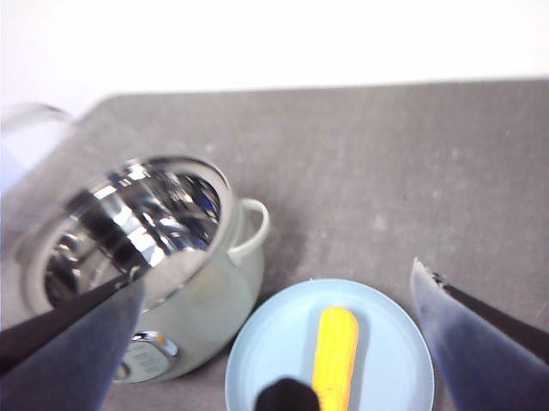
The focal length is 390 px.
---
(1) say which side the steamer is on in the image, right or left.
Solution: left
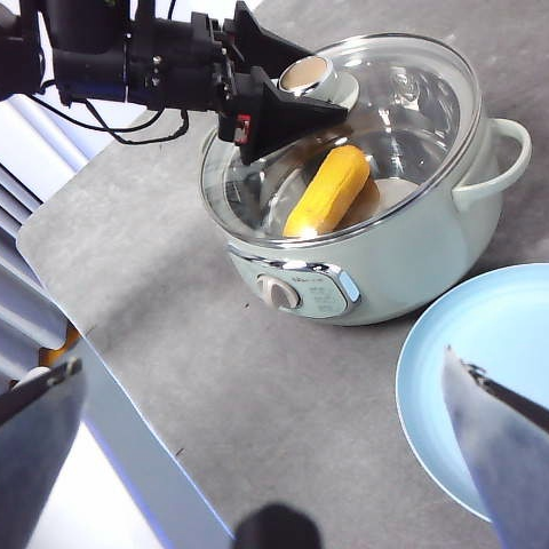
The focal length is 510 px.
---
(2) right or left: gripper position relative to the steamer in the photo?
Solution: left
